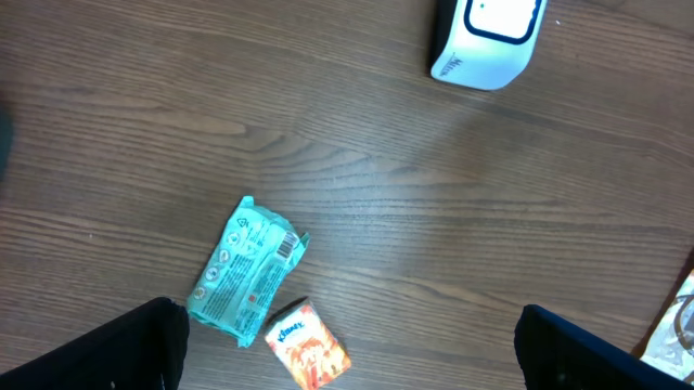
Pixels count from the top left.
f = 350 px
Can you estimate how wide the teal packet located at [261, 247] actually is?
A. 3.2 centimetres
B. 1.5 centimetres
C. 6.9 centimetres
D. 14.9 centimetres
C.
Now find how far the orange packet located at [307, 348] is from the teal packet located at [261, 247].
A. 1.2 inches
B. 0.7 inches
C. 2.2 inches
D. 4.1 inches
D.
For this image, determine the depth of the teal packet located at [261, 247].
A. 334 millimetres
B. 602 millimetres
A.
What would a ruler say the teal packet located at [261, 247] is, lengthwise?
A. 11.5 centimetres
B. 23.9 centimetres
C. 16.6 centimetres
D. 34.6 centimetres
A.
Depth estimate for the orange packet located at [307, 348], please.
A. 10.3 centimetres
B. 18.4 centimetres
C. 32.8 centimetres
C.
